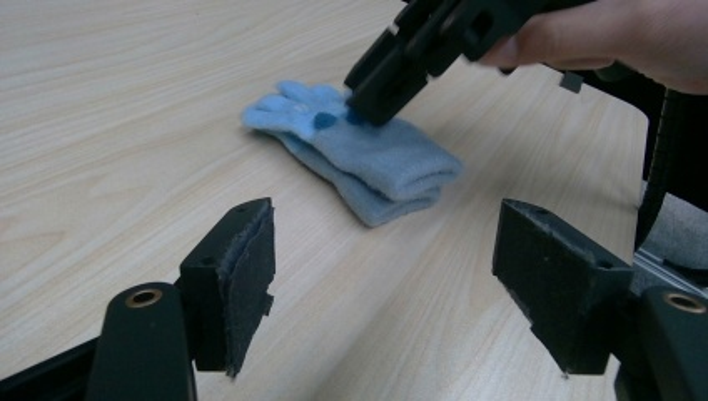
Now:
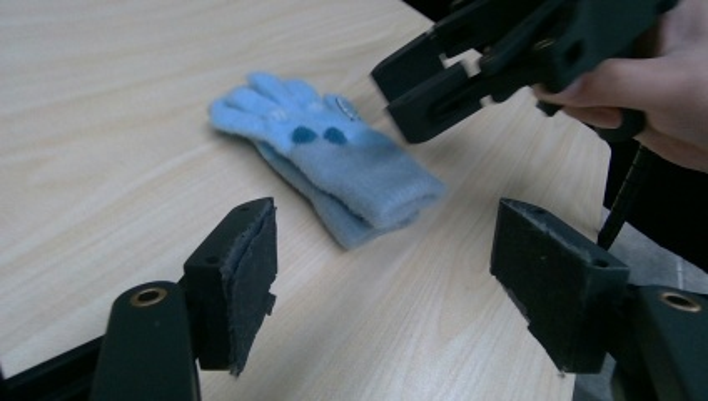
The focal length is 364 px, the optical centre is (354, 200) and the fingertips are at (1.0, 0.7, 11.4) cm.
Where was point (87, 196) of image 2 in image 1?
[137, 203]
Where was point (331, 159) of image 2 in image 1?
[349, 141]
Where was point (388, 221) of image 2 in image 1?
[403, 192]
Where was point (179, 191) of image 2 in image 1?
[216, 192]
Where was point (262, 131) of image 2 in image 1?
[287, 122]
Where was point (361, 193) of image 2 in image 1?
[377, 168]
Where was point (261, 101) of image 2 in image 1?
[287, 102]
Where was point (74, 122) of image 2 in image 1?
[123, 144]
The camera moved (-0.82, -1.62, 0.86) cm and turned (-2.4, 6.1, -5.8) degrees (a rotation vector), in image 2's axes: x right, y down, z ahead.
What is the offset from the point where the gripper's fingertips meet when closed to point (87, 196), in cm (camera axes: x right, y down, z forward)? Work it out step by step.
Match in image 1: (137, 203)
Lens distortion: small
Corrected for the turn = (137, 203) rotated by (2.4, -6.1, 5.8) degrees = (82, 162)
Parallax in y = 162 - 196 = -34 px
Pixels from centre = 162 - 200 = -38 px
Depth = (focal length × move down - pixels from centre × move ahead) / parallax = (364 × (-1.62) - (-38) × 0.86) / (-34) = (-589.68 - (-32.68)) / (-34) = -557 / (-34) = 16.4 cm
Right of the camera ≈ -12.2 cm
Down from the camera ≈ -0.2 cm
Offset = (right, down, depth) - fingertips = (-12.2, -0.2, 16.4) - (1.0, 0.7, 11.4) = (-13.2, -0.9, 5.0) cm
If I closed now, would that point be between the fingertips? no
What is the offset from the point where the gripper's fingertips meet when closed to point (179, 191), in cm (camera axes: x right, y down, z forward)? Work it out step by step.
Match in image 1: (216, 192)
Lens distortion: small
Corrected for the turn = (216, 192) rotated by (2.4, -6.1, 5.8) degrees = (172, 159)
Parallax in y = 159 - 191 = -32 px
Pixels from centre = 159 - 200 = -41 px
Depth = (focal length × move down - pixels from centre × move ahead) / parallax = (364 × (-1.62) - (-41) × 0.86) / (-32) = (-589.68 - (-35.26)) / (-32) = -554.42 / (-32) = 17.3 cm
Right of the camera = (x - centre x) × depth / focal length = (179 - 354) × 17.3 / 364 = -8.3 cm
Down from the camera = (y - centre y) × depth / focal length = (191 - 200) × 17.3 / 364 = -0.4 cm
Offset = (right, down, depth) - fingertips = (-8.3, -0.4, 17.3) - (1.0, 0.7, 11.4) = (-9.3, -1.1, 5.9) cm
If I closed now, would that point be between the fingertips? no
